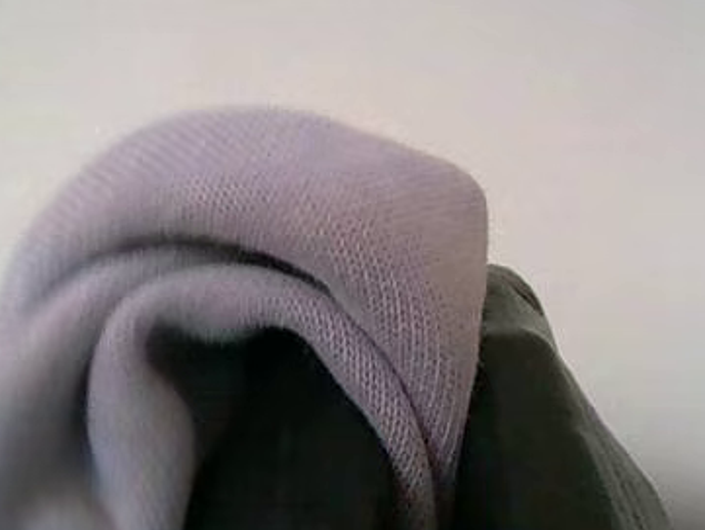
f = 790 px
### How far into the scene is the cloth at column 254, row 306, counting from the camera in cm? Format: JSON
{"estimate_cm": 6.3}

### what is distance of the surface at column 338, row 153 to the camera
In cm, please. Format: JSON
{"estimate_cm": 6.8}

